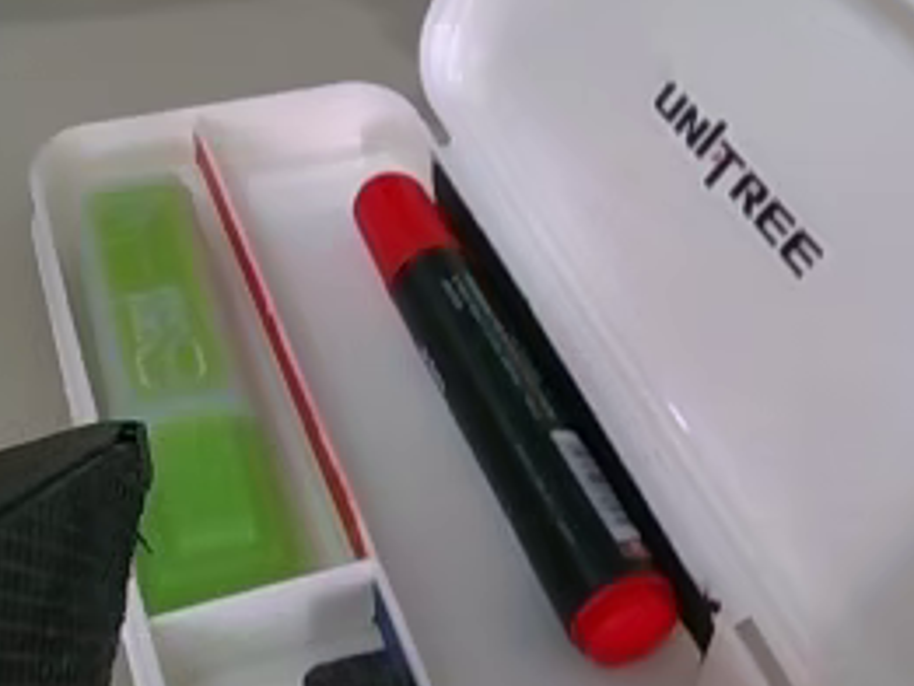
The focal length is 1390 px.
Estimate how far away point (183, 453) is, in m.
0.235
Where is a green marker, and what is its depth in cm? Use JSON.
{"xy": [222, 533], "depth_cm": 22.3}
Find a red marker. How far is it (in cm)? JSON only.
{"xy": [611, 596], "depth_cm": 21.7}
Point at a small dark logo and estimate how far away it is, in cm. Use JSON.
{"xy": [705, 134], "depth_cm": 23.8}
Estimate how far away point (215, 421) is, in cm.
24.2
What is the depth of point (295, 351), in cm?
27.8
